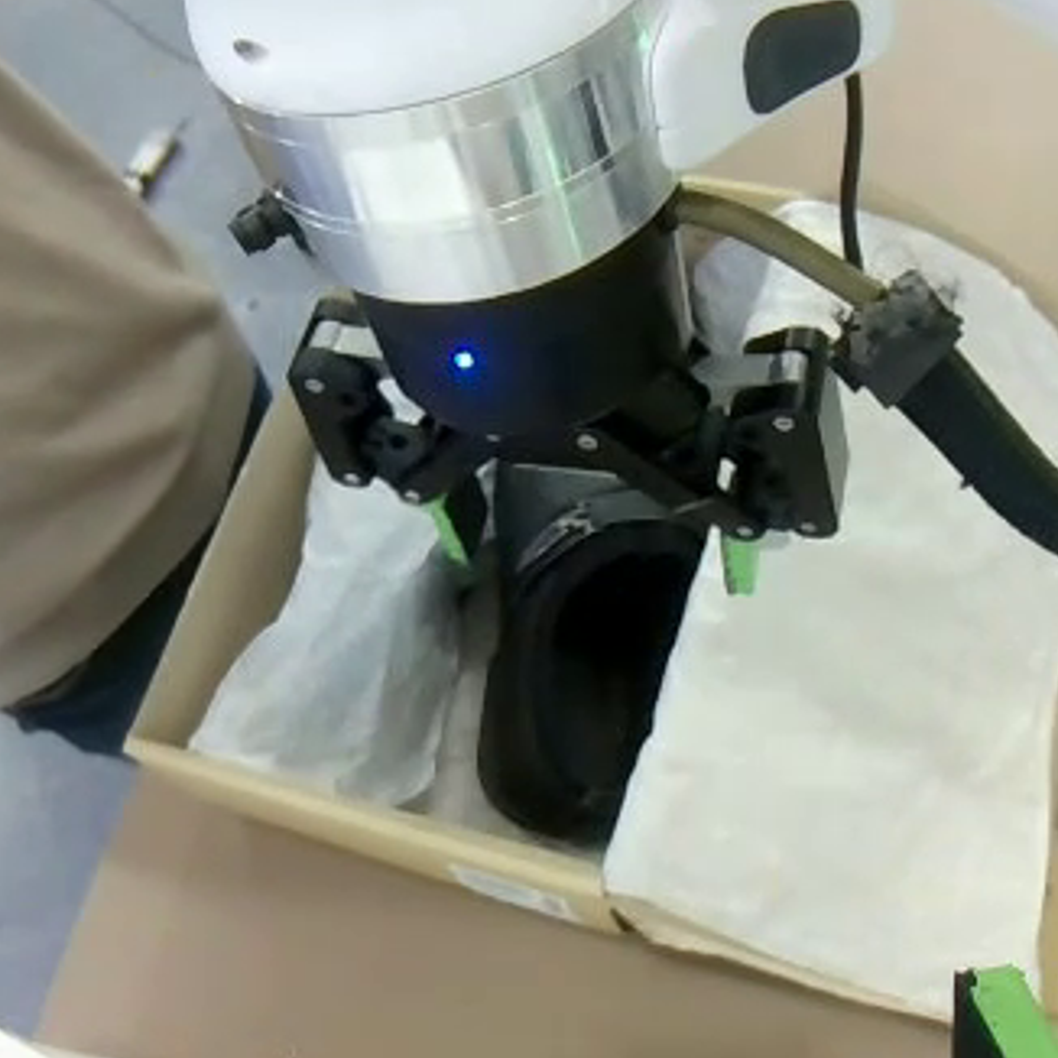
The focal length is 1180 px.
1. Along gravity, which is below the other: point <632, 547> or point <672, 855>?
point <632, 547>
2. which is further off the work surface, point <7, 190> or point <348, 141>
point <348, 141>
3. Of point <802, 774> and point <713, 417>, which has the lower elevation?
point <802, 774>
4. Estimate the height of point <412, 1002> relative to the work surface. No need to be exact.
about 0 in
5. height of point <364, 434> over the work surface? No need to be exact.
about 10 in
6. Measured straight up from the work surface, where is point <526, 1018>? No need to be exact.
about 0 in
